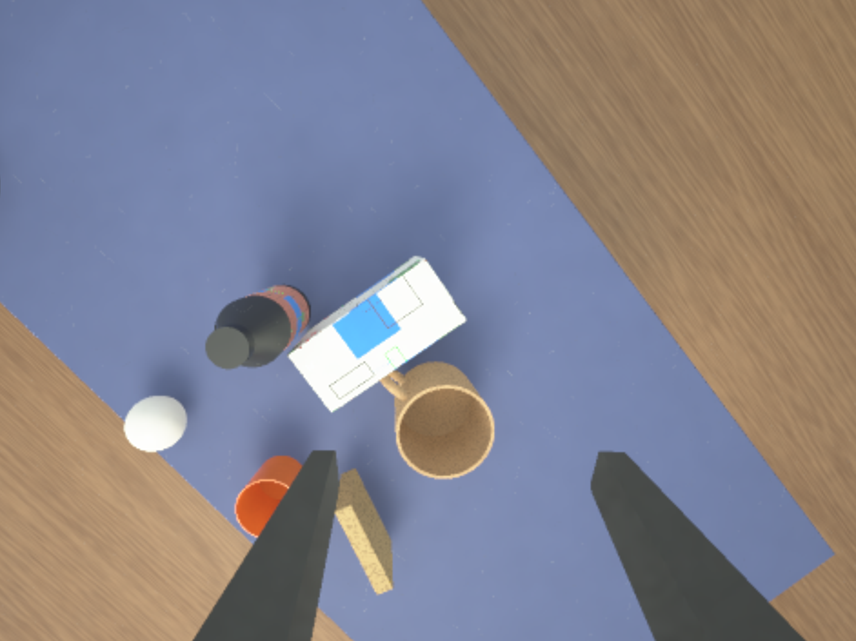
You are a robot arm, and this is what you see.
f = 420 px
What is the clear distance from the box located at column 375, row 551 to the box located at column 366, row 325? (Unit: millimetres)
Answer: 113 mm
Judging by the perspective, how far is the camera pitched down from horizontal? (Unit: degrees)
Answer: 78°
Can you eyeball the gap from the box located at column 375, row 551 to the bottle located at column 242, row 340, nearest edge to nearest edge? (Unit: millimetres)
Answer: 171 mm
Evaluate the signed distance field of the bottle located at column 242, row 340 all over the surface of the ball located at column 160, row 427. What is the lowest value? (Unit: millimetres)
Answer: 117 mm
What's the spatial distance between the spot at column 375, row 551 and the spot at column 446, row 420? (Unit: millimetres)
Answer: 154 mm
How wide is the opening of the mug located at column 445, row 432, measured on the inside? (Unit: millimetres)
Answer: 88 mm
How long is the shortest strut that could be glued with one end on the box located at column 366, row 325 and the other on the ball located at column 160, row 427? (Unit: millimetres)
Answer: 155 mm
